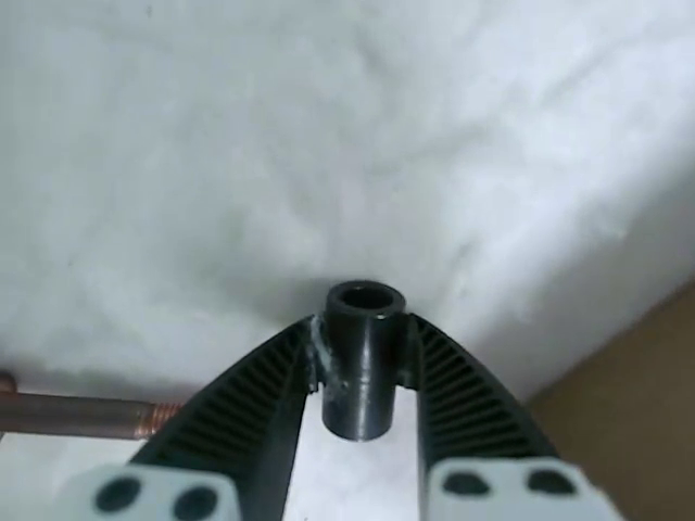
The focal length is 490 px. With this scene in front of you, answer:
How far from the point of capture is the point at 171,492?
7.2 centimetres

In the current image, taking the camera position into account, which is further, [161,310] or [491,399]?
[161,310]

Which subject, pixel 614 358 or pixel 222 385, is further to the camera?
pixel 614 358

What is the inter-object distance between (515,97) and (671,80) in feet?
0.13

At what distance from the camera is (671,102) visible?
126 mm

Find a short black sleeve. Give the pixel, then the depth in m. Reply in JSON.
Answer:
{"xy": [362, 358], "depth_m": 0.124}

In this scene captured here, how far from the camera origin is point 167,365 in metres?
0.15

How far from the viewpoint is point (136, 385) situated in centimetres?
14.9

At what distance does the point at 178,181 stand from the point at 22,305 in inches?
2.26

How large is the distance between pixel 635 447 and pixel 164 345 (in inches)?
5.46

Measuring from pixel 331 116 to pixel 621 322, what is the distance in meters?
0.11

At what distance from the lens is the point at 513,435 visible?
89 mm

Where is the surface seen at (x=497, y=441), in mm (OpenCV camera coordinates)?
(25, 32, 88)

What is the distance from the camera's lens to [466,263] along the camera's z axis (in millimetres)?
140

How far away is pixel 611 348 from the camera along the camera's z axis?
152 millimetres

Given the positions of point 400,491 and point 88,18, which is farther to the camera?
point 400,491

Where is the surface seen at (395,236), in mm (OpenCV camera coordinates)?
(11, -7, 137)

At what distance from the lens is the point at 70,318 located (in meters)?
0.14
